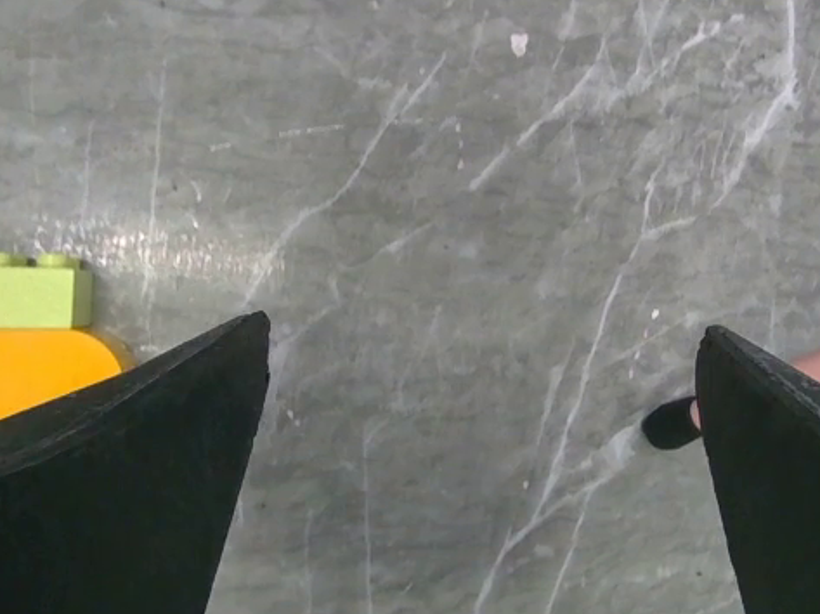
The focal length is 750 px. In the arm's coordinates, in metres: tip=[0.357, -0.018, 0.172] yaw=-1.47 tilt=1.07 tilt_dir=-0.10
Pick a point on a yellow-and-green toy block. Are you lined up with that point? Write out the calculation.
Yellow-and-green toy block: pixel (0, 292)
Where the gripper would land if lowered straight down: (357, 343)
Error right in the image ≈ -0.115 m
Error up in the image ≈ 0.013 m
Image right, in the arm's axes = (cos(yaw), sin(yaw)) = (cos(-1.47), sin(-1.47)) = (0.101, -0.995)
Image up, in the arm's axes = (-sin(yaw), cos(yaw)) = (0.995, 0.101)
Move = error right × image right + error up × image up = -0.115 × (0.101, -0.995) + 0.013 × (0.995, 0.101) = (0.001, 0.116) m
Target = tip + move = (0.357, -0.018) + (0.001, 0.116) = (0.358, 0.098) m
Distance to move = √(0.001² + 0.116²) = 0.116 m
Lined up (within 0.02 m)? 0.116 ≥ 0.02, so no
